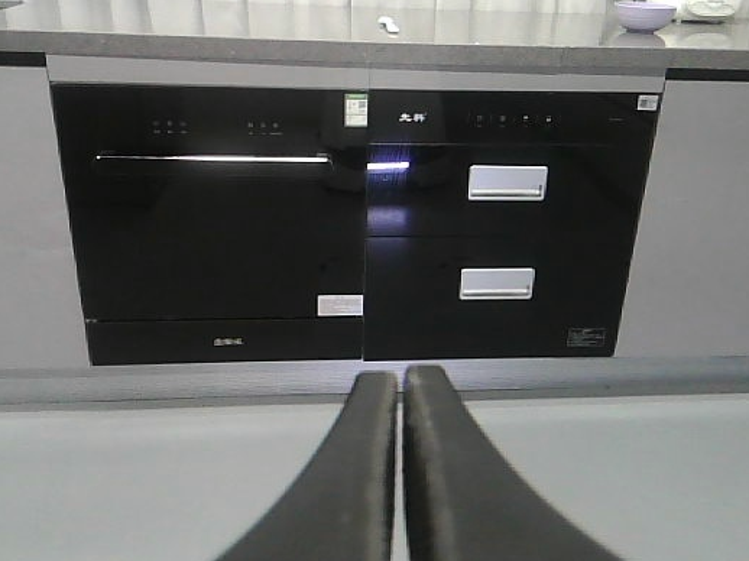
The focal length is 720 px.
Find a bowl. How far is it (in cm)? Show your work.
Location: (639, 16)
Endpoints: (618, 17), (671, 17)
Apparent size = 671 − 618 = 53 px
Physical size ≈ 10.8 cm
Depth = focal length × physical size / apparent size = 720 × 10.8 / 53 = 146.7 cm
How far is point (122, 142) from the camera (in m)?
1.369
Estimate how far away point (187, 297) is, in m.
1.525
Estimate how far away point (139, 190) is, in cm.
141.1
